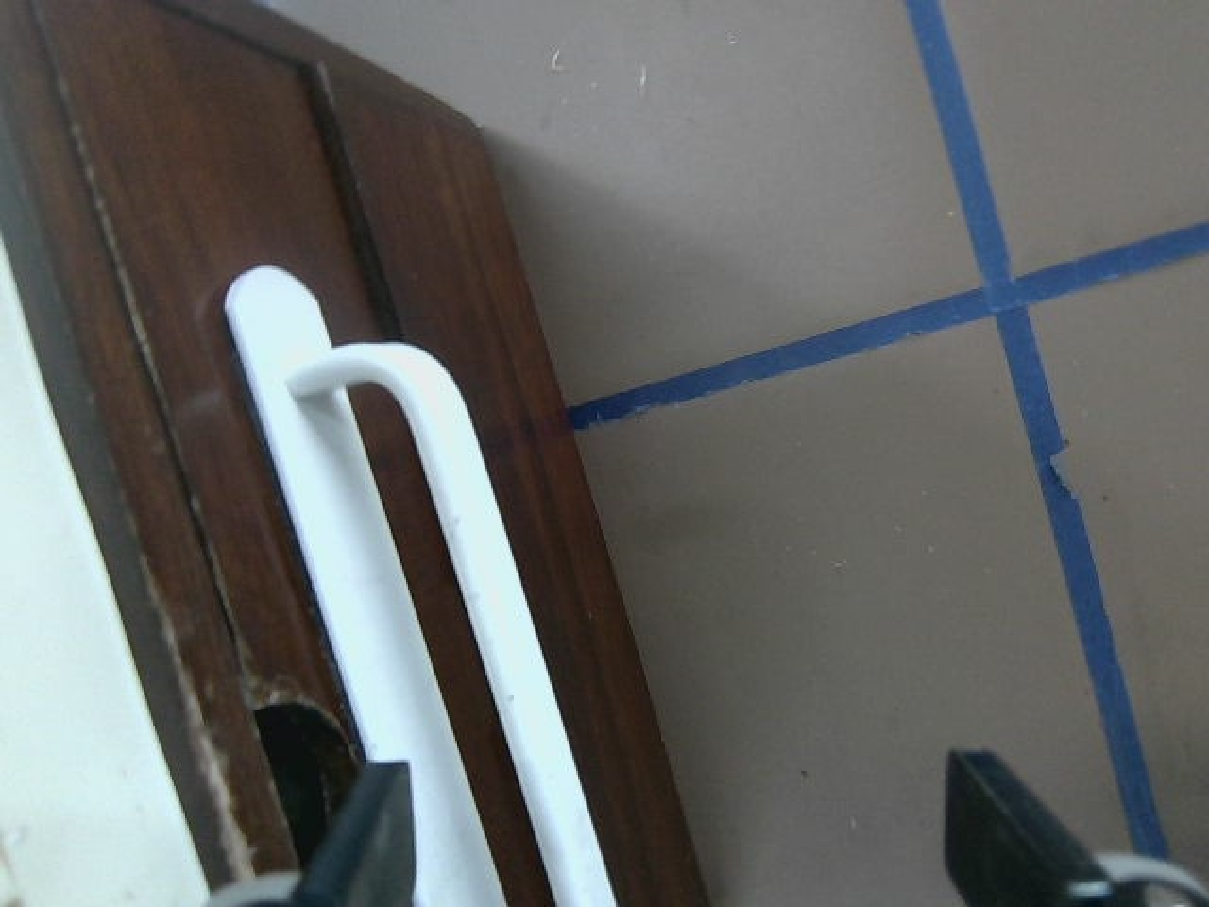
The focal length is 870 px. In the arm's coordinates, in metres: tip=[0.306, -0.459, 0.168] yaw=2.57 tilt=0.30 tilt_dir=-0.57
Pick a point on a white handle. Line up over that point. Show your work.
White handle: at (408, 624)
Where the gripper would land: (778, 570)
Offset right in the picture ~ -0.062 m
Offset up in the picture ~ 0.020 m (measured parallel to the ground, though from here the point appears below the landing spot)
Picture right, in the arm's axes = (cos(yaw), sin(yaw)) = (cos(2.57), sin(2.57)) = (-0.841, 0.541)
Picture up, in the arm's axes = (-sin(yaw), cos(yaw)) = (-0.541, -0.841)
Move = offset right * picture right + offset up * picture up = -0.062 * (-0.841, 0.541) + 0.020 * (-0.541, -0.841) = (0.041, -0.050) m
Target = tip + move = (0.306, -0.459) + (0.041, -0.050) = (0.347, -0.509) m
Length of the move = sqrt(0.041**2 + (-0.050)**2) = 0.065 m
Lined up before moving (within 0.02 m)? 0.065 >= 0.02, so no
